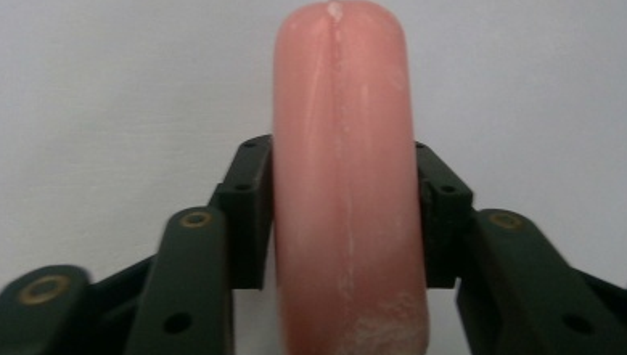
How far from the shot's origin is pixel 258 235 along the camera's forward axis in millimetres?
79

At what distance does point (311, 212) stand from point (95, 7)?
11.6 centimetres

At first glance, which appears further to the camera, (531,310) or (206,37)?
(206,37)

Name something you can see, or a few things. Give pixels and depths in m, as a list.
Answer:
- sausage [346, 190]: 0.073 m

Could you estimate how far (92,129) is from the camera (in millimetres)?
117

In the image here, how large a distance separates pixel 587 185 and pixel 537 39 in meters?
0.06

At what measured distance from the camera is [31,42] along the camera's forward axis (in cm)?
12.0

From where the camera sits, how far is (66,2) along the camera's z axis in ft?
0.41

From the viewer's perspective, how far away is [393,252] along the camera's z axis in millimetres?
71

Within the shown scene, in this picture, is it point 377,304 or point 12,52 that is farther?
point 12,52

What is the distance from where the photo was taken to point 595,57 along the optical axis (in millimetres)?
138

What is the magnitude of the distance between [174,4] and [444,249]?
0.405 feet

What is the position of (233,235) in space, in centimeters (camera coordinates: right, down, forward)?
(-1.8, 1.3, 8.0)

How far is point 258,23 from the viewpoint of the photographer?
128 millimetres

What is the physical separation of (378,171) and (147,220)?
3.20 inches

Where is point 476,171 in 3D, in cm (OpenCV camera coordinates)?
(5.9, -0.2, 12.7)

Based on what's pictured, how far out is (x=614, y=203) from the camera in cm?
13.0
